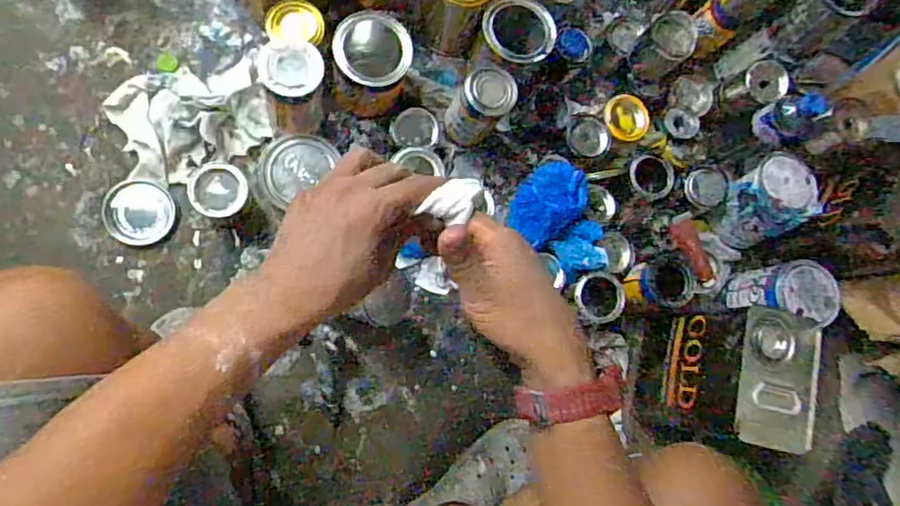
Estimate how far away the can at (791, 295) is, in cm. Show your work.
Edge pixels: (726, 283), (841, 306)
Actual span ~ 18.0 cm
Span in pixels = sqrt((841 - 726)**2 + (306 - 283)**2) = 117 px
Focal length ~ 600 px
Distance = focal length * actual span / span in pixels = 600 * 18.0 / 117 = 92.3 cm
